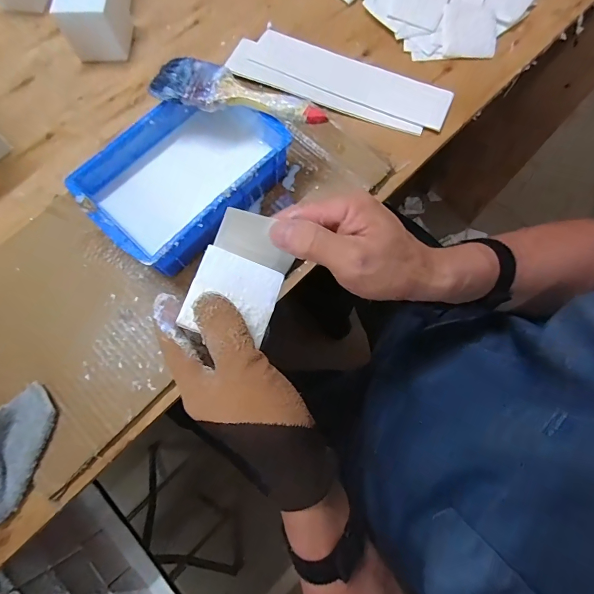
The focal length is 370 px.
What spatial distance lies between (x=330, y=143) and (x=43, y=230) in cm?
35.0

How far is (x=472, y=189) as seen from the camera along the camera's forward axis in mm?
1137

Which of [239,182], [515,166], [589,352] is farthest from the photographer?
[515,166]

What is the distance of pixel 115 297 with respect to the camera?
404 millimetres

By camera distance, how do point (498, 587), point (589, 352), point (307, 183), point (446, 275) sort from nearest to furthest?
point (498, 587)
point (589, 352)
point (446, 275)
point (307, 183)

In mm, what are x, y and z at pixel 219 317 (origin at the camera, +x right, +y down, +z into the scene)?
(-54, 14, 262)

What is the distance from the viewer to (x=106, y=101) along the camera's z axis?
48.6 cm

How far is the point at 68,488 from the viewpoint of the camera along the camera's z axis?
35.8cm

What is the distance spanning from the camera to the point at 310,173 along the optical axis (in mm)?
438

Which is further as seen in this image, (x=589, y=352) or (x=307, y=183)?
(x=307, y=183)

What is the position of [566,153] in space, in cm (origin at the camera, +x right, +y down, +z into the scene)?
(86.2, -45.9, 119.3)

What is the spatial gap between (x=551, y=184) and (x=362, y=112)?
1.056 metres

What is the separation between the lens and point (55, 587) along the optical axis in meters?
0.432

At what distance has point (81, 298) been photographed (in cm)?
40.6

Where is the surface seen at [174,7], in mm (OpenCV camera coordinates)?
(-173, -409, 525)

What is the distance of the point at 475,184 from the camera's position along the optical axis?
3.667 ft

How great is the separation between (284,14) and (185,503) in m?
1.115

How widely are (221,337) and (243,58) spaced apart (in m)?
0.403

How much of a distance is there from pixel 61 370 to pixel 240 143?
30.6 cm

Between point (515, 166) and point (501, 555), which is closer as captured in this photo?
point (501, 555)

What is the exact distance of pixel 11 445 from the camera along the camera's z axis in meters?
0.357

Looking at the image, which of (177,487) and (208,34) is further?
(177,487)

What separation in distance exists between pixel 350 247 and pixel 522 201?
123.1 cm
